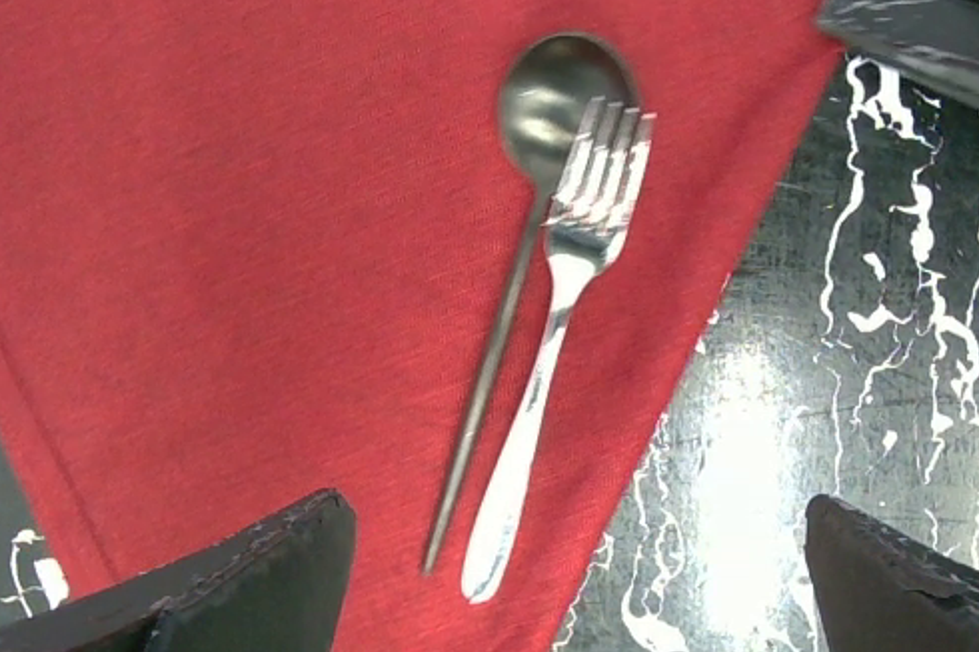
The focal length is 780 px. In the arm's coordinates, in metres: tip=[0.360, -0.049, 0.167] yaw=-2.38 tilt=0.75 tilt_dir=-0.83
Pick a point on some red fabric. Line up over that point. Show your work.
Red fabric: pixel (240, 199)
Going straight down, the gripper lands at: (578, 414)
Offset right in the picture: about -0.127 m
Offset up in the picture: about 0.080 m
Picture right, in the arm's axes = (cos(yaw), sin(yaw)) = (cos(-2.38), sin(-2.38)) = (-0.724, -0.690)
Picture up, in the arm's axes = (-sin(yaw), cos(yaw)) = (0.690, -0.724)
Move = offset right * picture right + offset up * picture up = -0.127 * (-0.724, -0.690) + 0.080 * (0.690, -0.724) = (0.147, 0.030) m
Target = tip + move = (0.360, -0.049) + (0.147, 0.030) = (0.507, -0.019) m
Length of the move = sqrt(0.147^2 + 0.030^2) = 0.150 m
Lined up to begin with (within 0.02 m)? 0.150 >= 0.02, so no
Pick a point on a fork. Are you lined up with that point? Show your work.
Fork: pixel (592, 209)
Going straight down, the gripper lands at: (578, 414)
Offset right in the picture: about 0.005 m
Offset up in the picture: about 0.076 m
Picture right, in the arm's axes = (cos(yaw), sin(yaw)) = (cos(-2.38), sin(-2.38)) = (-0.724, -0.690)
Picture up, in the arm's axes = (-sin(yaw), cos(yaw)) = (0.690, -0.724)
Move = offset right * picture right + offset up * picture up = 0.005 * (-0.724, -0.690) + 0.076 * (0.690, -0.724) = (0.049, -0.058) m
Target = tip + move = (0.360, -0.049) + (0.049, -0.058) = (0.409, -0.107) m
Length of the move = sqrt(0.049^2 + (-0.058)^2) = 0.076 m
Lined up (within 0.02 m)? 0.076 >= 0.02, so no
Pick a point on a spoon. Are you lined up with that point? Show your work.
Spoon: pixel (574, 69)
Going straight down, the gripper lands at: (578, 414)
Offset right in the picture: about -0.002 m
Offset up in the picture: about 0.124 m
Picture right, in the arm's axes = (cos(yaw), sin(yaw)) = (cos(-2.38), sin(-2.38)) = (-0.724, -0.690)
Picture up, in the arm's axes = (-sin(yaw), cos(yaw)) = (0.690, -0.724)
Move = offset right * picture right + offset up * picture up = -0.002 * (-0.724, -0.690) + 0.124 * (0.690, -0.724) = (0.087, -0.088) m
Target = tip + move = (0.360, -0.049) + (0.087, -0.088) = (0.447, -0.137) m
Length of the move = sqrt(0.087^2 + (-0.088)^2) = 0.124 m
Lined up (within 0.02 m)? 0.124 >= 0.02, so no
